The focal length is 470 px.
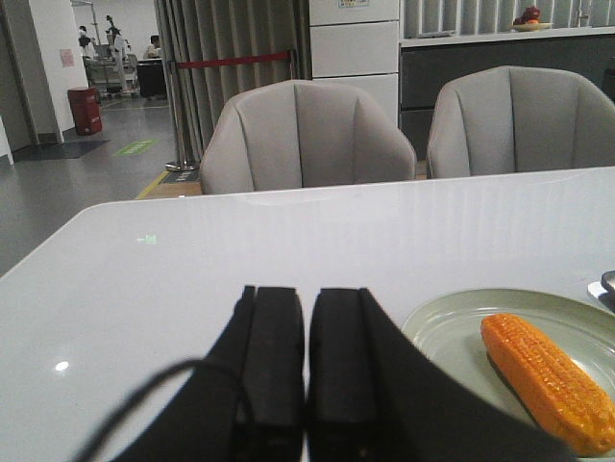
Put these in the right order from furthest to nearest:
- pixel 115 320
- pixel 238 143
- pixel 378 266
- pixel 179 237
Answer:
pixel 238 143
pixel 179 237
pixel 378 266
pixel 115 320

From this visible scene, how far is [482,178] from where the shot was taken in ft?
2.842

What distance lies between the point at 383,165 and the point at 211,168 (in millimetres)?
391

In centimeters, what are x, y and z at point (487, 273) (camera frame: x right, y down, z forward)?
(20.4, 7.3, 53.8)

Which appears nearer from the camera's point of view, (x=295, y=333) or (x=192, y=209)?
(x=295, y=333)

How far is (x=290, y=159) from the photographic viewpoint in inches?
45.73

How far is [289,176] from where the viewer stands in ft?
3.818

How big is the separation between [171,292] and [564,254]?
1.538 ft

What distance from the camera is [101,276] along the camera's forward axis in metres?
0.593

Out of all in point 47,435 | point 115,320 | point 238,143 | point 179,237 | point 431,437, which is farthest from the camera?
point 238,143

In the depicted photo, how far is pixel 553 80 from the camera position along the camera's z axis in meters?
1.151

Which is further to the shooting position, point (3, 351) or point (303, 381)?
point (3, 351)

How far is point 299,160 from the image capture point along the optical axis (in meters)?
1.173

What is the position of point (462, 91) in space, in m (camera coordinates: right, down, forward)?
(0.378, -0.288, 1.161)

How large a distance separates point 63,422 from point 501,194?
2.231ft

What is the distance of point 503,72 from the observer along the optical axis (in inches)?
46.98

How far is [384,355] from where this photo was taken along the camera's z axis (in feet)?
0.266

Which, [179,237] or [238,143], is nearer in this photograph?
[179,237]

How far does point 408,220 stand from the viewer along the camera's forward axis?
0.702 metres

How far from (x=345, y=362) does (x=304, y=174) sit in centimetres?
109.5

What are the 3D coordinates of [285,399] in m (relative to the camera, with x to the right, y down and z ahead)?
(-0.004, 0.030, 0.076)

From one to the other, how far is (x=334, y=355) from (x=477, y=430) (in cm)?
3.1

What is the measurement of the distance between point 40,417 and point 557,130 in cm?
116.9
